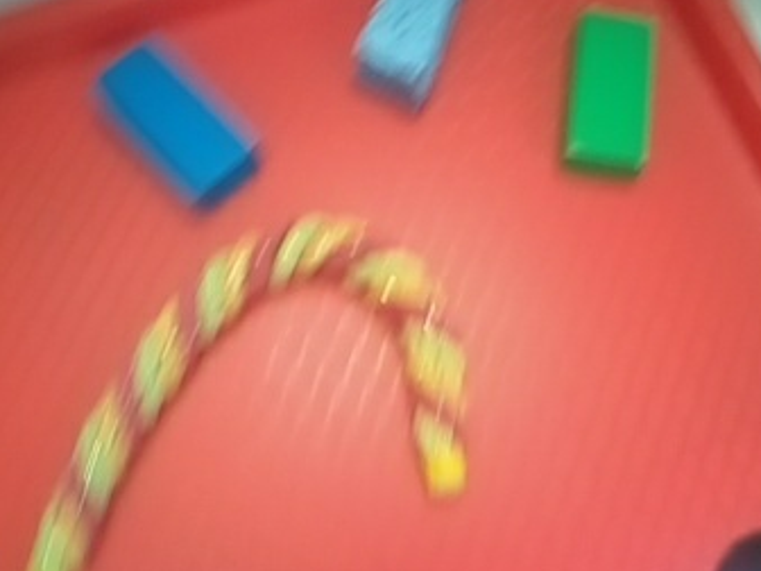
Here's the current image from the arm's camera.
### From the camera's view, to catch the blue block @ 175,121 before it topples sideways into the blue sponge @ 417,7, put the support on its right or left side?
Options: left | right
right

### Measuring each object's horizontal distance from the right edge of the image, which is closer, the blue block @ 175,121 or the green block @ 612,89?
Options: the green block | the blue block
the green block

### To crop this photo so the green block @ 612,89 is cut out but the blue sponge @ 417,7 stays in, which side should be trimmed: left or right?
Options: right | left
right

